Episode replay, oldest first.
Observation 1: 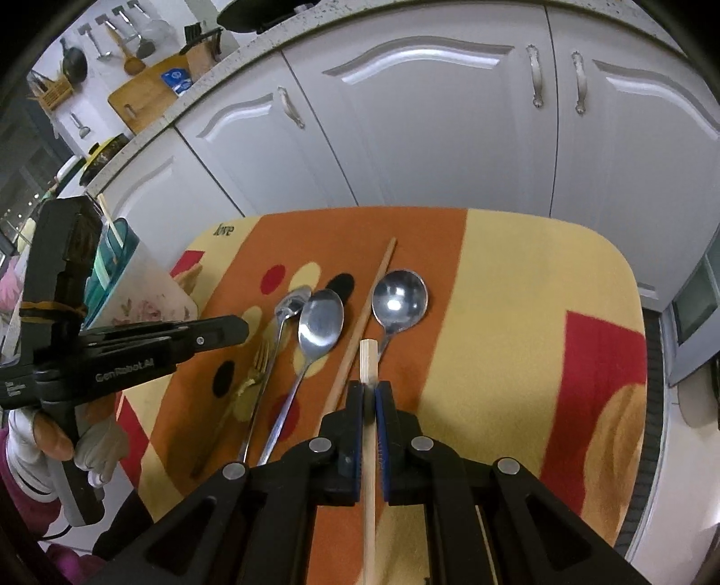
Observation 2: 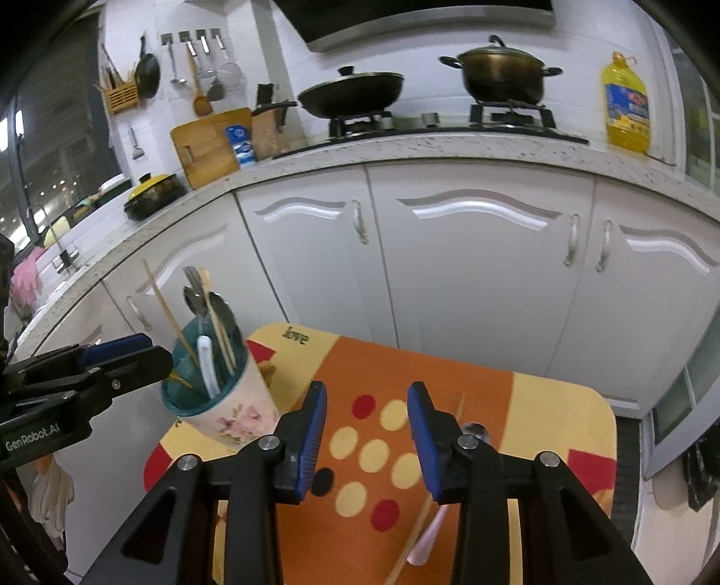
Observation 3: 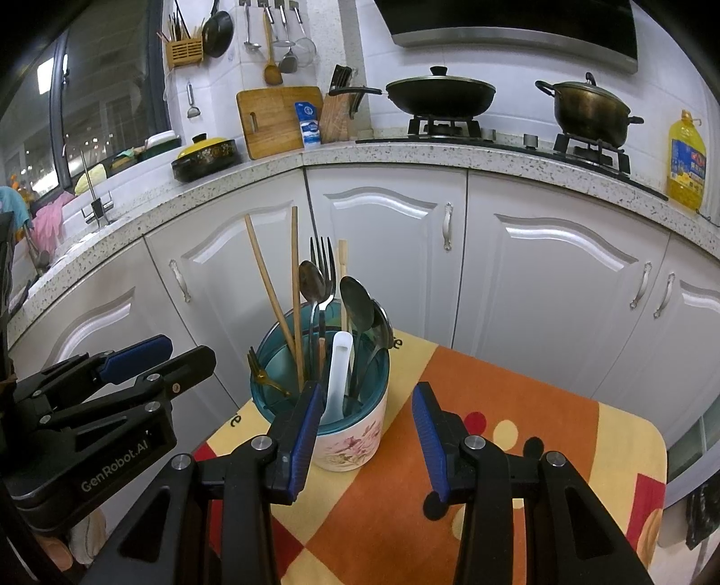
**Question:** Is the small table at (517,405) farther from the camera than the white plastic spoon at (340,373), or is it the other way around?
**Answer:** The small table

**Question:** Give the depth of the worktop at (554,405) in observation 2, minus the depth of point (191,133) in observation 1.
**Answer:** -275 mm

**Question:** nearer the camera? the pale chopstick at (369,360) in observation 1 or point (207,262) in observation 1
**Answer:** The pale chopstick at (369,360) in observation 1

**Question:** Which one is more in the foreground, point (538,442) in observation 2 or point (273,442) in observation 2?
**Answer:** Point (273,442) in observation 2

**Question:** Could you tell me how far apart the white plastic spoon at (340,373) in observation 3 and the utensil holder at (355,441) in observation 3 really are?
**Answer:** About 60 mm

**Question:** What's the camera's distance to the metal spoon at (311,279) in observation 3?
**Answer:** About 243 mm

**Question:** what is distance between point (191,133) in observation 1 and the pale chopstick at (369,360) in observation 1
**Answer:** About 832 mm

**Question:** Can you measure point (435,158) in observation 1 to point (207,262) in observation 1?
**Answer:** About 432 mm

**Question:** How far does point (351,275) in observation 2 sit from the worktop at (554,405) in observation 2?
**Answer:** About 582 mm

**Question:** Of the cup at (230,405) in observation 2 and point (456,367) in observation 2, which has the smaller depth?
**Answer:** The cup at (230,405) in observation 2

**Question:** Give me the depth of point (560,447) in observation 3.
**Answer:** About 239 mm

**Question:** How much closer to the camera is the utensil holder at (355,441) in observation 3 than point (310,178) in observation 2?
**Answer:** 364 mm

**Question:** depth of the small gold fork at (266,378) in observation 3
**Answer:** About 232 mm

